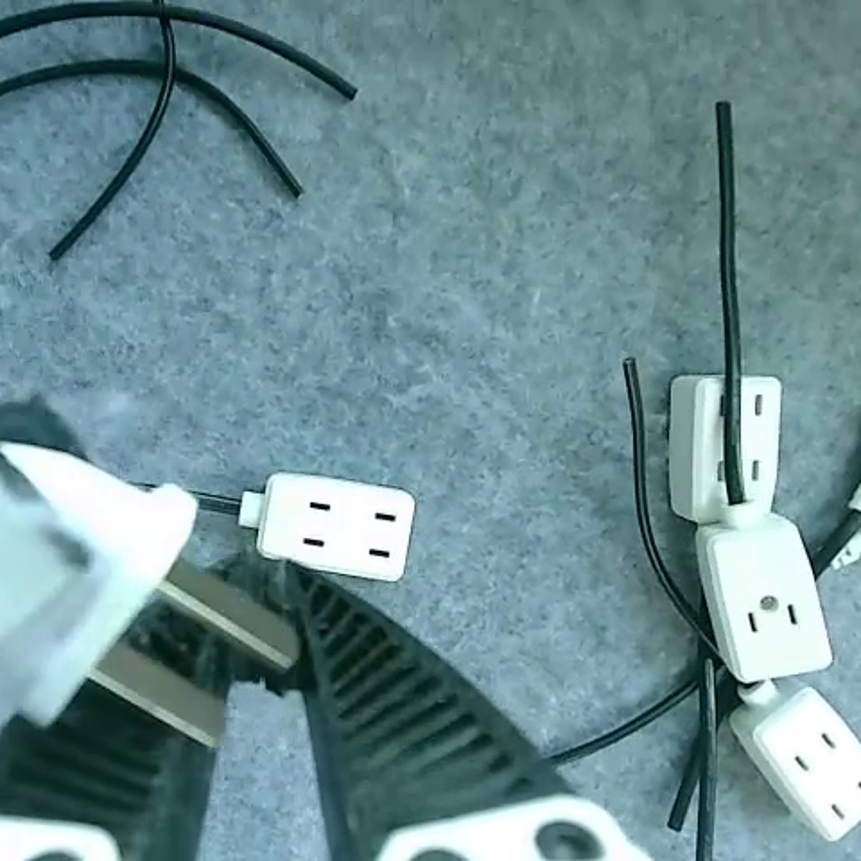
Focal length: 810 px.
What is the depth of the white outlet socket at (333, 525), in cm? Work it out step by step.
Actual size: about 5.8 cm
Edge pixels: (238, 509), (410, 538)
Size in the image = sqrt((410 - 238)^2 + (538 - 509)^2) = 174 px
Distance = focal length * actual size / size in the image = 810 * 5.8 / 174 = 27.0 cm
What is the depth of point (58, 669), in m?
0.087
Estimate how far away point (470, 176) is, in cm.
28.3
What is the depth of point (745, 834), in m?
0.297
